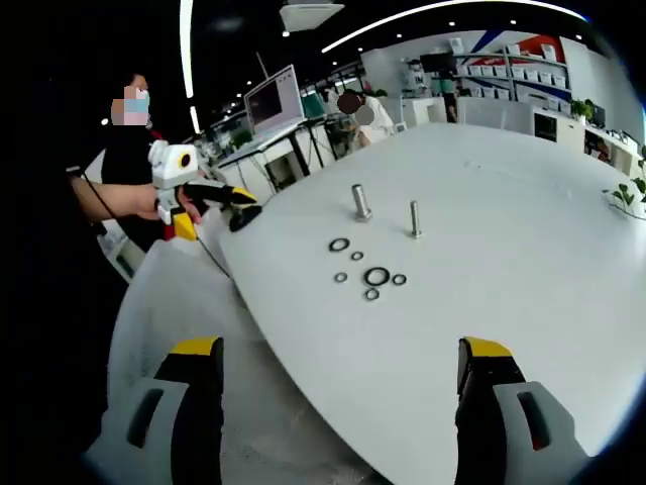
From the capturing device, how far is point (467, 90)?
3.214 m

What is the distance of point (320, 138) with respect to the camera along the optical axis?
223.8 centimetres

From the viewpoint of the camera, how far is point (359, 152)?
30.34 inches

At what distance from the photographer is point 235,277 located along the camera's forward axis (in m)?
0.366

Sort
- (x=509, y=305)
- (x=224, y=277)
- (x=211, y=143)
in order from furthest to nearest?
(x=211, y=143), (x=224, y=277), (x=509, y=305)

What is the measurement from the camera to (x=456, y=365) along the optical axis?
5.95 inches

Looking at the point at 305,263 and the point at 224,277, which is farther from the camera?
the point at 224,277

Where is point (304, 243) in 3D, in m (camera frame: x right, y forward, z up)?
(-0.047, 0.384, 0.007)

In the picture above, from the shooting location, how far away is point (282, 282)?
32.0 cm

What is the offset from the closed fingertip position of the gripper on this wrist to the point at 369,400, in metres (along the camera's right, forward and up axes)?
(0.032, 0.029, -0.077)

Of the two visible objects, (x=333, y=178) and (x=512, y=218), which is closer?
(x=512, y=218)

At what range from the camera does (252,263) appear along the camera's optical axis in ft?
1.268

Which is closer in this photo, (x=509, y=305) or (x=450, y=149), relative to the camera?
(x=509, y=305)

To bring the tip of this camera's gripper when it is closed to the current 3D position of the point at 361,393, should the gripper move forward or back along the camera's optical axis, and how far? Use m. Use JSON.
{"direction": "forward", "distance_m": 0.037}

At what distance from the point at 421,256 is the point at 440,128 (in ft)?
2.922

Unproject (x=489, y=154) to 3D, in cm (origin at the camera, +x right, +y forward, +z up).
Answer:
(48.2, 47.4, 28.2)

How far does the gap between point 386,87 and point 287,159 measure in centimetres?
272.6

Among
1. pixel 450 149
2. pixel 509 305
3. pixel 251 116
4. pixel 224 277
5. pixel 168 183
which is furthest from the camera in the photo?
pixel 251 116

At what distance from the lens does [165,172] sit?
0.789ft

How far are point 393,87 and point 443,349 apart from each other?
4720mm

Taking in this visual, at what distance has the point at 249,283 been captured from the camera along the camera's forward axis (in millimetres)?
341

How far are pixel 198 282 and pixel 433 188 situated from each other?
1.577 ft

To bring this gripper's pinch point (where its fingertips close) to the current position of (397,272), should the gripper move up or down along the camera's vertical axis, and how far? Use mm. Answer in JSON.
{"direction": "up", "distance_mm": 29}

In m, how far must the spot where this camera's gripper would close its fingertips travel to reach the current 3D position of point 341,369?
0.088

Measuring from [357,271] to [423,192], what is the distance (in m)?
0.237

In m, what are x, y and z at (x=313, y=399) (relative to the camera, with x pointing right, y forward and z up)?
(-0.016, 0.169, -0.148)

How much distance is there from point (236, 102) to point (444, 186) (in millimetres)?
4957
